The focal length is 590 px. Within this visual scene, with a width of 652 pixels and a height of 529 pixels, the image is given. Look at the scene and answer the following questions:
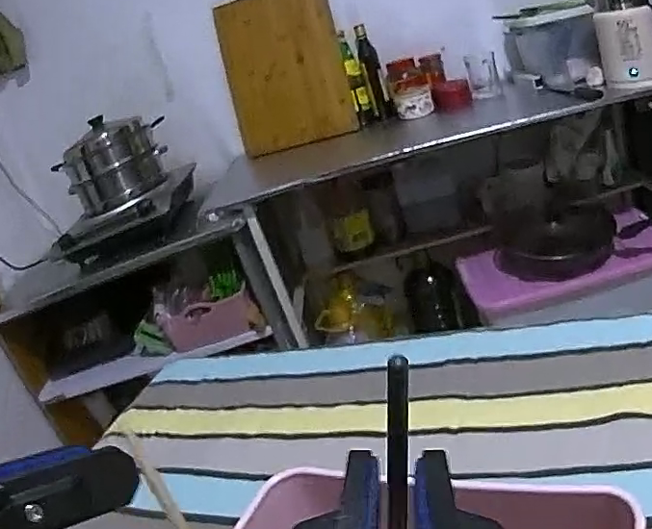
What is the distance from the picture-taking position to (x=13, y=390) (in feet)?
4.438

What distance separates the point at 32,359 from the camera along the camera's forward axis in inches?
55.74

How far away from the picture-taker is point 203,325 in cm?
131.2

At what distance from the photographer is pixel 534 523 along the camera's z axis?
0.185m

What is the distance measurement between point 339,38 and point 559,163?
0.657 m

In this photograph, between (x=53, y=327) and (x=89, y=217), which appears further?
(x=53, y=327)

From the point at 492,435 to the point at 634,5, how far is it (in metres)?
1.094

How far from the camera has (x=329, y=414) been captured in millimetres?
494

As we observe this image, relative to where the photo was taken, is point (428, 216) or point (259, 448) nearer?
point (259, 448)

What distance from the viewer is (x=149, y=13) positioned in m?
1.504

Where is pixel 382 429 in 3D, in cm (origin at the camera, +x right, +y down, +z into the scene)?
(4.3, 12.9, 45.0)

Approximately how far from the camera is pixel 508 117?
119.2 cm

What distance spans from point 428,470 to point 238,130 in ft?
5.232

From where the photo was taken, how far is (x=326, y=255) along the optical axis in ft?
5.209

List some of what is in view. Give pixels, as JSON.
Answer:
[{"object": "black chopstick", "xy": [397, 437]}]

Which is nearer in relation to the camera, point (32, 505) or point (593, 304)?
point (32, 505)

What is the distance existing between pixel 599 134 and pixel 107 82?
1.361 metres

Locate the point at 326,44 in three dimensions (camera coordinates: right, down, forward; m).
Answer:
(-0.010, -0.571, 1.467)
